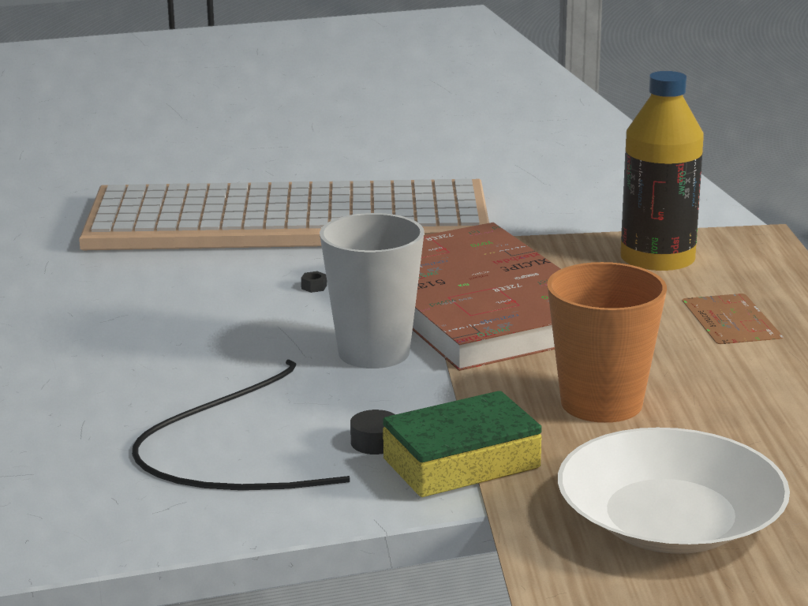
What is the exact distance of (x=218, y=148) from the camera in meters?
1.74

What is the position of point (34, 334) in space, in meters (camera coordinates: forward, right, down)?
(1.333, -0.289, 0.025)

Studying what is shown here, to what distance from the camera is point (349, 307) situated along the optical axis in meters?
1.25

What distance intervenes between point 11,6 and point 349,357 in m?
4.48

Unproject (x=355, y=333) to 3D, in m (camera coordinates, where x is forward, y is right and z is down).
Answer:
(1.262, -0.036, 0.023)

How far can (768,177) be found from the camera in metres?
3.97

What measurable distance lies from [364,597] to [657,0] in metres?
3.47

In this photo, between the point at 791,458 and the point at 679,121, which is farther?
the point at 679,121

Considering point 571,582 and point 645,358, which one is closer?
point 571,582

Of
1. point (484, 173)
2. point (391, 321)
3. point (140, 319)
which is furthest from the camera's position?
point (484, 173)

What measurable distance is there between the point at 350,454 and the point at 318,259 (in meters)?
0.34

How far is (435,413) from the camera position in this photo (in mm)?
1135

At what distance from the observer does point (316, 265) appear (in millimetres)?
1455

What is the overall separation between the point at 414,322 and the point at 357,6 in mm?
4219

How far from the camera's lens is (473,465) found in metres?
1.10

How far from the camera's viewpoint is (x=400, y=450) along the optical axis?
111.2 centimetres

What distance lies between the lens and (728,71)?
4.75 metres
